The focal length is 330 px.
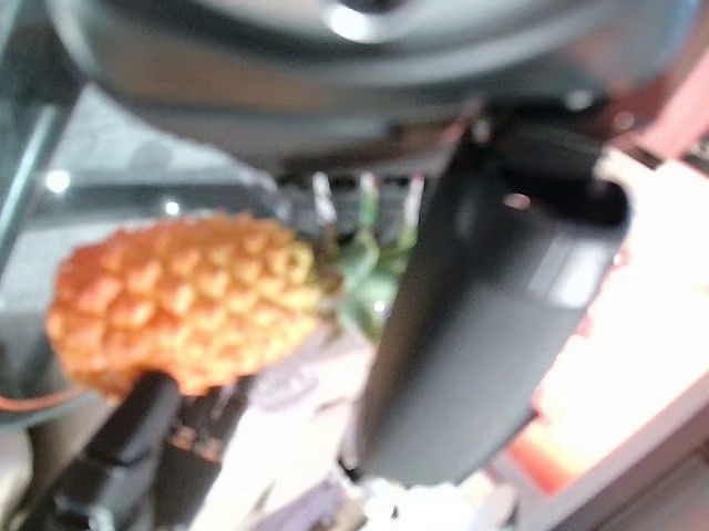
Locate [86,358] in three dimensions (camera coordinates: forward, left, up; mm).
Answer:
(151, 130, -36)

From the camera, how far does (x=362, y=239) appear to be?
0.159 metres

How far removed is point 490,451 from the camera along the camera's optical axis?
79mm

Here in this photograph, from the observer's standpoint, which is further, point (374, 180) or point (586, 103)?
point (374, 180)

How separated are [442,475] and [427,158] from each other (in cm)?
7.9

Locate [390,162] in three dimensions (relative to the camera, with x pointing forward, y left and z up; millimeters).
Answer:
(69, -4, 25)

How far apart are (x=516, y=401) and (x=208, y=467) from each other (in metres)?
0.227

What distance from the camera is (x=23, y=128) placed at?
253 mm

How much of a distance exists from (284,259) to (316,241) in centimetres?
1.8

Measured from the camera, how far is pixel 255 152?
0.064 m

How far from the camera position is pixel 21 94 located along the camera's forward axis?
0.238 m

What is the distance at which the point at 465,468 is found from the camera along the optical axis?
84mm

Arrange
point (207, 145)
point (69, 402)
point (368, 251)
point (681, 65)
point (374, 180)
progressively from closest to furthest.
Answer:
point (681, 65)
point (207, 145)
point (374, 180)
point (368, 251)
point (69, 402)

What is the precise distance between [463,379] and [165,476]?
229 mm

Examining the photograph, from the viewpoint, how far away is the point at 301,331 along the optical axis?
17.5 centimetres

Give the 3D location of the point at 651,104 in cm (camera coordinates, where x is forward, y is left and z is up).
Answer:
(4.2, -3.6, 2.2)

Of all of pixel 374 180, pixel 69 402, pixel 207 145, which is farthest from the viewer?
pixel 69 402

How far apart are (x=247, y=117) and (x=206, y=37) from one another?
0.013 m

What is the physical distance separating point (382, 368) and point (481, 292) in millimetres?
35

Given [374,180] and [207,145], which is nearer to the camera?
[207,145]

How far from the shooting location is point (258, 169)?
7.4 centimetres

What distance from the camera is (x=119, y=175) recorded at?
0.328 metres

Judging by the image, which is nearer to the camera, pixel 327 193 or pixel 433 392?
pixel 433 392
